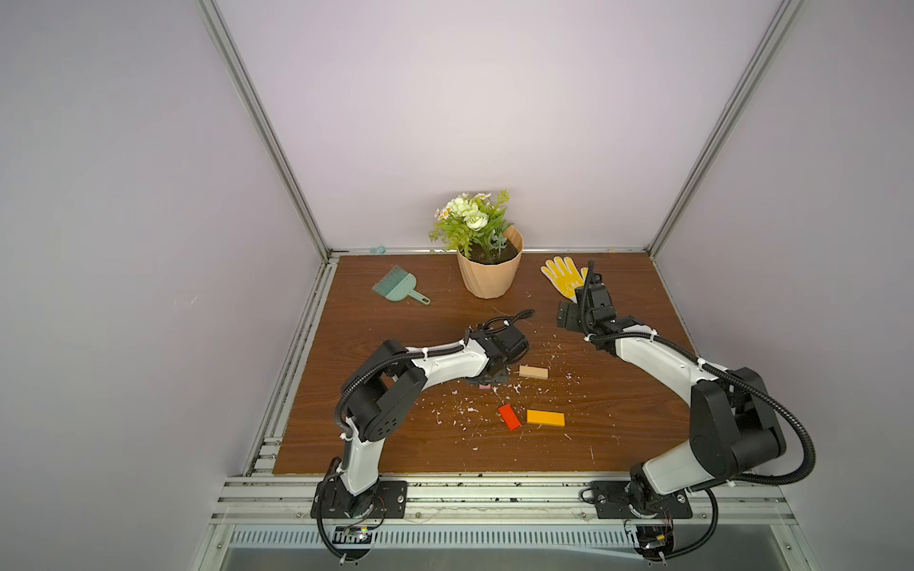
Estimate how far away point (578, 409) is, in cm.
87.7
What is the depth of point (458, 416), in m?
0.867
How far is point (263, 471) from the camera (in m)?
0.826
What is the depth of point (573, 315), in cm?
83.6
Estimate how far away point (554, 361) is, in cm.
96.3
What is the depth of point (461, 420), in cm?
86.0
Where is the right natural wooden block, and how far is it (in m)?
(536, 372), 0.932 m
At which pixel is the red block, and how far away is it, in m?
(509, 416), 0.861 m
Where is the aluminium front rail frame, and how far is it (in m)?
(434, 501), 0.766 m
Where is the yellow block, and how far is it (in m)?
(543, 417), 0.857 m
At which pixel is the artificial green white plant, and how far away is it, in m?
(480, 230), 0.876 m
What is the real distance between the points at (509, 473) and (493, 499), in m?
0.064
